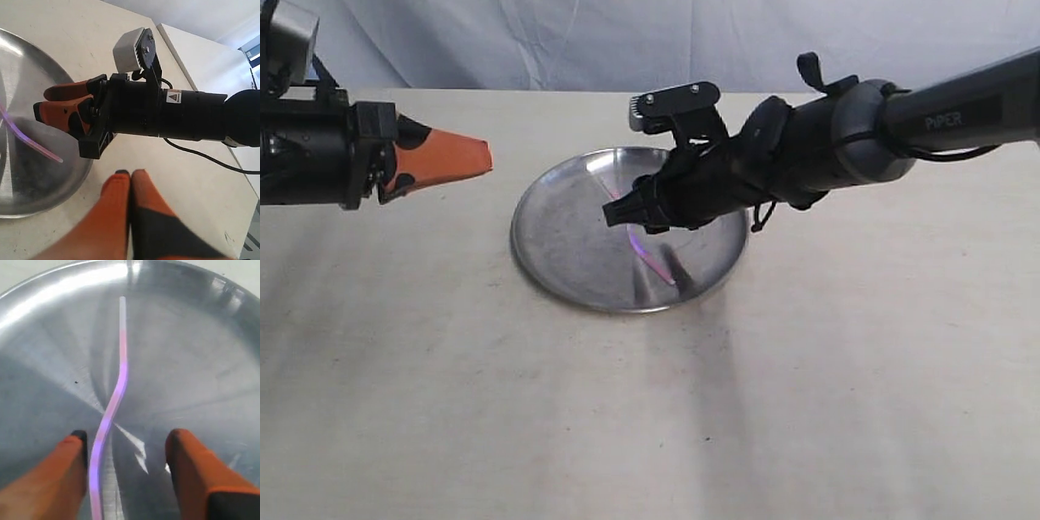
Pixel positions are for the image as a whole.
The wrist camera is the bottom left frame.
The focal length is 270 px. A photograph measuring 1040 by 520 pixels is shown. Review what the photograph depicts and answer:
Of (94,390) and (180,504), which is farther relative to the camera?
(94,390)

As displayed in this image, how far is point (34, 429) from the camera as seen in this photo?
0.574 feet

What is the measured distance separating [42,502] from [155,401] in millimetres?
115

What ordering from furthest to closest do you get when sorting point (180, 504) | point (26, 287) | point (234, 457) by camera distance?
point (26, 287) → point (234, 457) → point (180, 504)

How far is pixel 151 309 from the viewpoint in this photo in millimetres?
194

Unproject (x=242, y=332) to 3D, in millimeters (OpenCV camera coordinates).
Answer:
(75, -39, 178)

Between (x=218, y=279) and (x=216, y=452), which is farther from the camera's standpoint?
(x=218, y=279)

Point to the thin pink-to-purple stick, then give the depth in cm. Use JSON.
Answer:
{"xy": [116, 393], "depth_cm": 17.7}

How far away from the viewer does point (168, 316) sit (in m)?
0.191

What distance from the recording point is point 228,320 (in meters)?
0.182

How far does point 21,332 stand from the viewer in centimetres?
19.8

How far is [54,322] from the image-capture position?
0.651 ft

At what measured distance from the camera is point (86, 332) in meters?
0.194

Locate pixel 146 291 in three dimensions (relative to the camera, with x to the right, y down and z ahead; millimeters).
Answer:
(13, -74, 198)

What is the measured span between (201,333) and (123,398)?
0.233 feet

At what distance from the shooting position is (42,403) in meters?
0.180

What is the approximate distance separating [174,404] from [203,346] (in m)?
0.046
